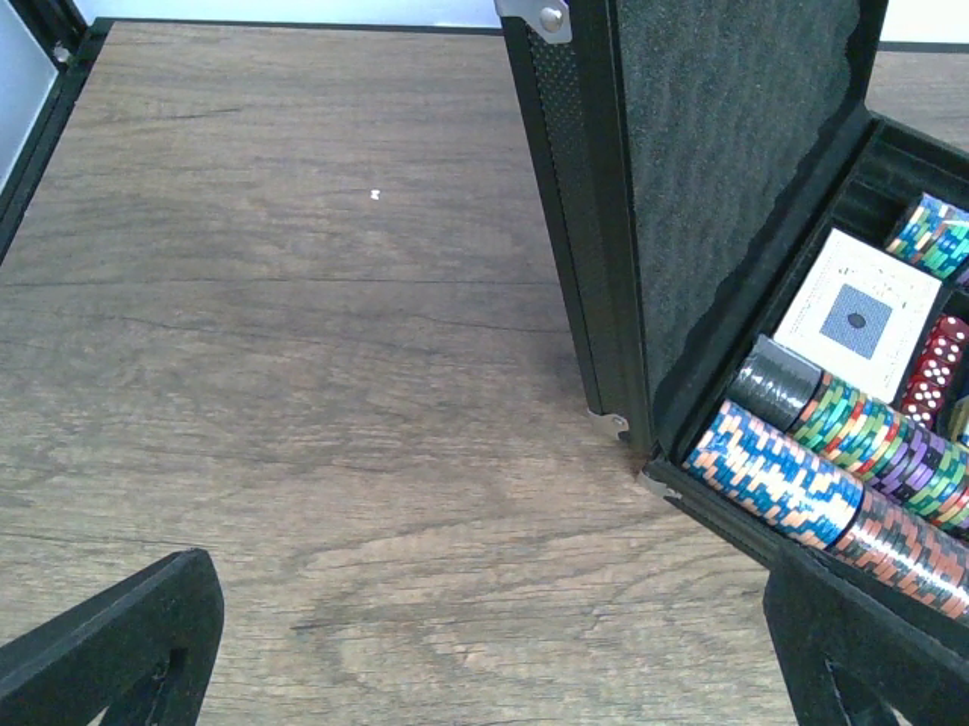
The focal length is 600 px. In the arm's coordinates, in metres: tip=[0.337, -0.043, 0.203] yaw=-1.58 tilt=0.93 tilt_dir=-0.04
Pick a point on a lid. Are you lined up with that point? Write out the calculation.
Lid: pixel (745, 91)
Going straight down, the gripper lands at: (481, 648)
Error right in the picture ≈ 0.109 m
Error up in the picture ≈ 0.202 m
Picture right, in the arm's axes = (cos(yaw), sin(yaw)) = (cos(-1.58), sin(-1.58)) = (-0.009, -1.000)
Picture up, in the arm's axes = (-sin(yaw), cos(yaw)) = (1.000, -0.009)
Move = error right × picture right + error up × picture up = 0.109 × (-0.009, -1.000) + 0.202 × (1.000, -0.009) = (0.201, -0.111) m
New position = tip + move = (0.337, -0.043) + (0.201, -0.111) = (0.538, -0.154) m
Length of the move = √(0.201² + (-0.111)²) = 0.230 m
Lined up (within 0.02 m)? 0.230 ≥ 0.02, so no
